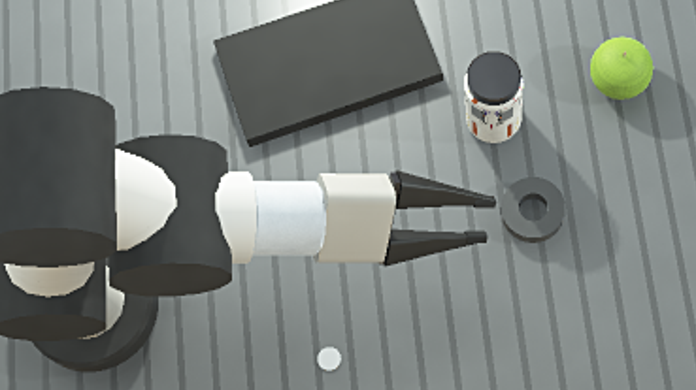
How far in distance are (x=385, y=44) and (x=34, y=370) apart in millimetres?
526

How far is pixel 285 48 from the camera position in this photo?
1.568 meters

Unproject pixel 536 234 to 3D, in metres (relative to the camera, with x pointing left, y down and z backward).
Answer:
(-0.204, 0.043, -1.472)

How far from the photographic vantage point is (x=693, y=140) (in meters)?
1.508

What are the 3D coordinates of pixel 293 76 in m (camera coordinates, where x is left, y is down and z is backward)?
(0.062, -0.135, -1.556)

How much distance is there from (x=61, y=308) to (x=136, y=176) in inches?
8.55

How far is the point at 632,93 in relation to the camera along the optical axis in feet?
4.899

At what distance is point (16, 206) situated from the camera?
1063 millimetres

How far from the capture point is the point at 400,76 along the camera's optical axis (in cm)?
154.3

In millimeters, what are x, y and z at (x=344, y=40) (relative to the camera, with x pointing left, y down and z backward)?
(4, -176, -1564)

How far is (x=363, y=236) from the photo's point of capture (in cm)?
125.8

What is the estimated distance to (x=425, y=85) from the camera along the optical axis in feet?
5.105

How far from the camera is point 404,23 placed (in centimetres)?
156.3

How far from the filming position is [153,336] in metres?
1.499
